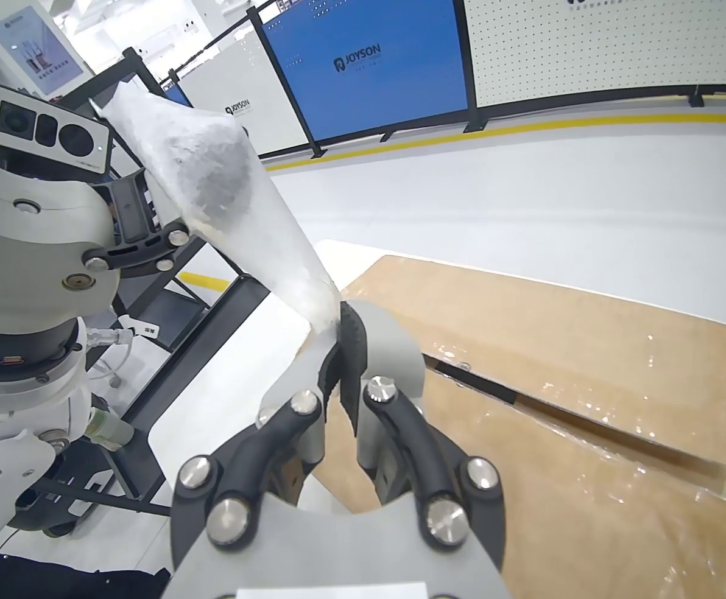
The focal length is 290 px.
Question: I'd like the distance from the camera to the cardboard box @ [549, 327]. Report lengths in m.
Answer: About 0.231 metres.

Question: From this vantage point, how far off is point [305, 518]? Report lengths in m.
Answer: About 0.058 metres.

Question: Which has more distance from the camera: point [532, 512] or point [643, 151]?
Answer: Point [643, 151].

